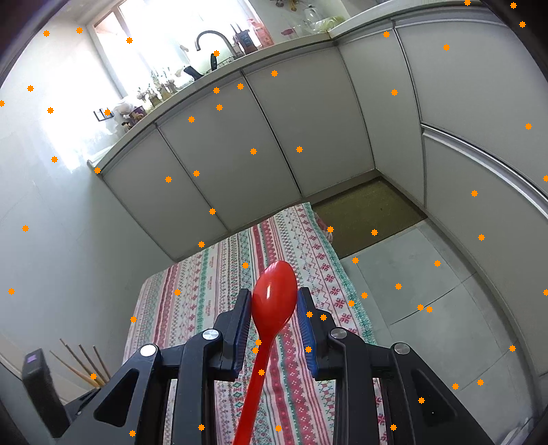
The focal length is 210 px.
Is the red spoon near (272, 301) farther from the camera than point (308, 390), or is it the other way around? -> point (308, 390)
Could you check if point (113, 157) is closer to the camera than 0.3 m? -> no
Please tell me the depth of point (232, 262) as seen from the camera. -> around 0.512 m
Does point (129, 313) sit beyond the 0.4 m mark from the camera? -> yes
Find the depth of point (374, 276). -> around 0.671 m
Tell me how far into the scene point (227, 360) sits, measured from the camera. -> around 0.070 m
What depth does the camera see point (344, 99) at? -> around 0.713 m
